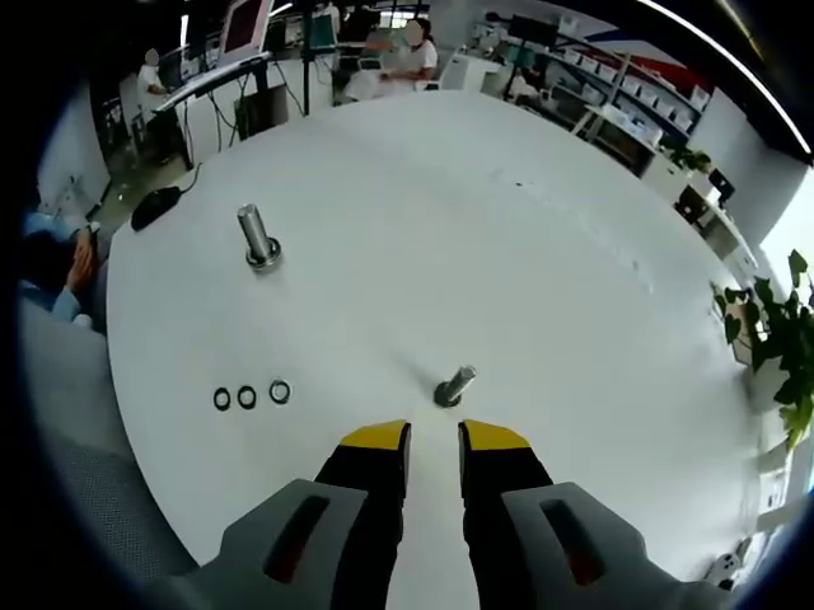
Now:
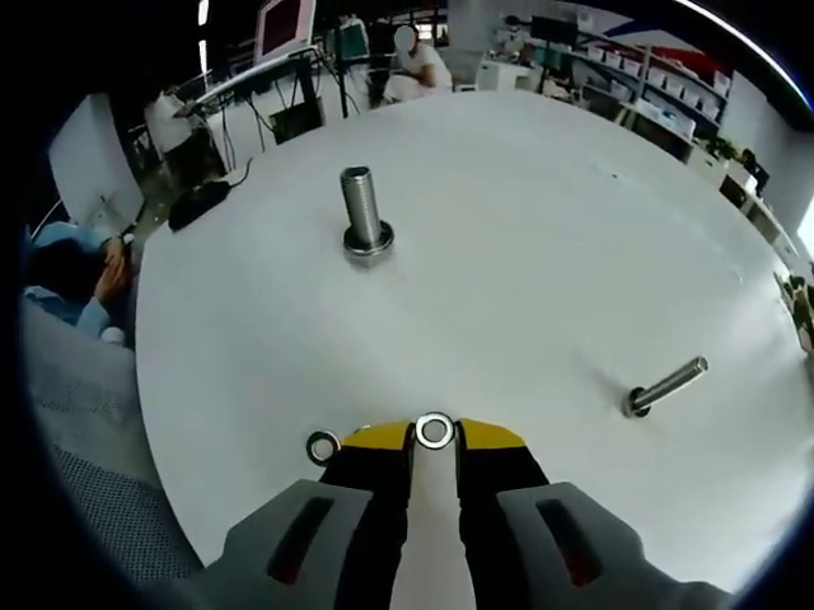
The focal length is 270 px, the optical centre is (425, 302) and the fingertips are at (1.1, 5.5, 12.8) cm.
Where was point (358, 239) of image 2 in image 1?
[255, 254]
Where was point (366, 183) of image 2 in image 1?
[255, 218]
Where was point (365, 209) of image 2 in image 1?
[256, 234]
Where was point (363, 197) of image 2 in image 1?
[253, 226]
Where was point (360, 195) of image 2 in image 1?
[251, 225]
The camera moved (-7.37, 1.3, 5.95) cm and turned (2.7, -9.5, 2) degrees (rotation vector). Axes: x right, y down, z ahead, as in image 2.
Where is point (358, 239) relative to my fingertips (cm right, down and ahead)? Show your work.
Match in image 1: (255, 254)
Lens distortion: too large to triangulate
Estimated depth ≈ 17.3 cm
Right of the camera ≈ -4.5 cm
Down from the camera ≈ -4.2 cm
Offset = (right, down, depth) - fingertips = (-4.5, -4.2, 17.3) - (1.1, 5.5, 12.8) = (-5.6, -9.7, 4.5) cm
Between the fingers? no
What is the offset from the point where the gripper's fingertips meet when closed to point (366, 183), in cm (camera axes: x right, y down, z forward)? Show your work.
Match in image 1: (255, 218)
Lens distortion: too large to triangulate
Estimated depth ≈ 14.1 cm
Right of the camera ≈ -3.3 cm
Down from the camera ≈ -6.8 cm
Offset = (right, down, depth) - fingertips = (-3.3, -6.8, 14.1) - (1.1, 5.5, 12.8) = (-4.4, -12.3, 1.3) cm
Between the fingers? no
